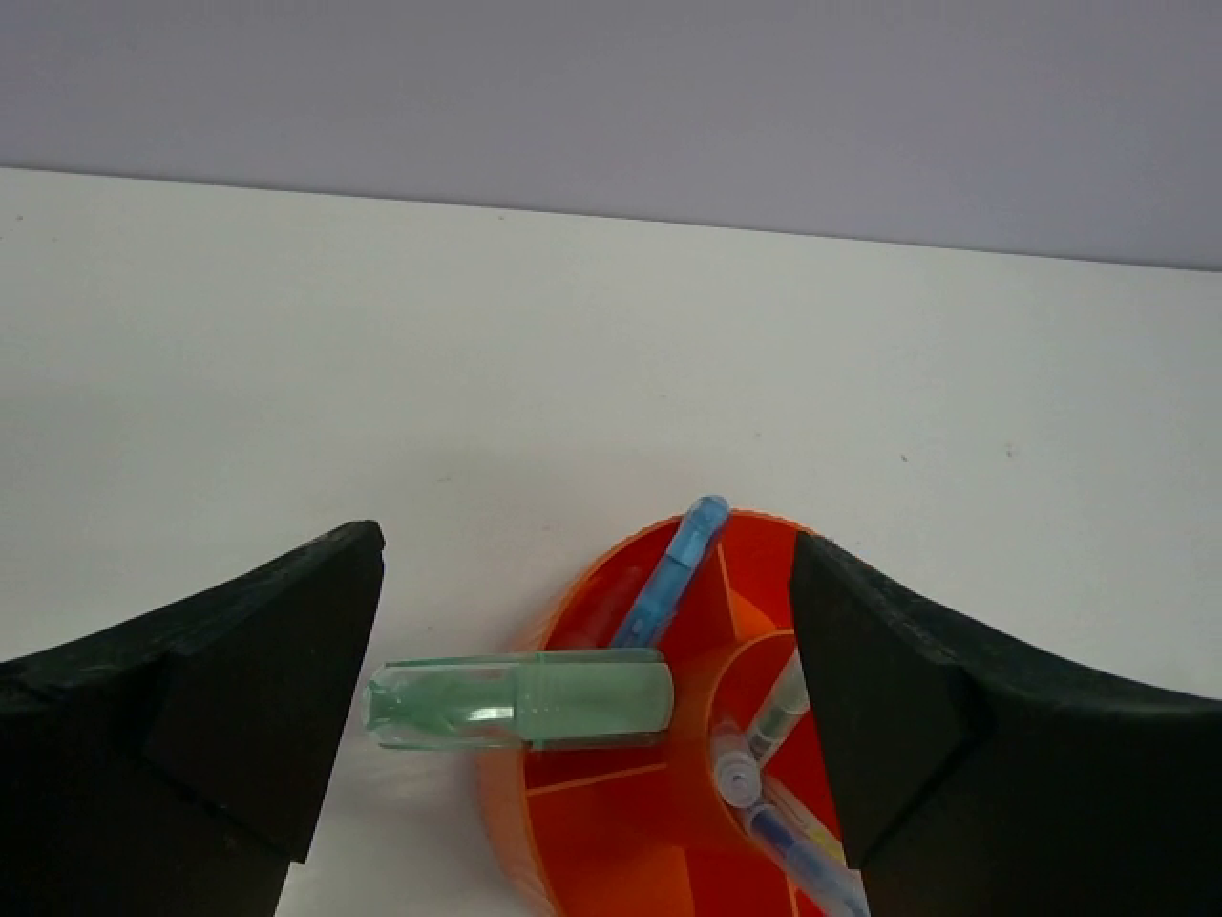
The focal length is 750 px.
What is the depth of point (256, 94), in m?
0.297
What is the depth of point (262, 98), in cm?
29.9
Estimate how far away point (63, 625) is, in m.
0.255
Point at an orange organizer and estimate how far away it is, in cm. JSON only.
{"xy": [617, 831], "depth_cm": 27.3}
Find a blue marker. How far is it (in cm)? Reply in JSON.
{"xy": [652, 616], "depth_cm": 23.2}
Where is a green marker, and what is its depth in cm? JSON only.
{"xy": [583, 698], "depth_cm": 20.1}
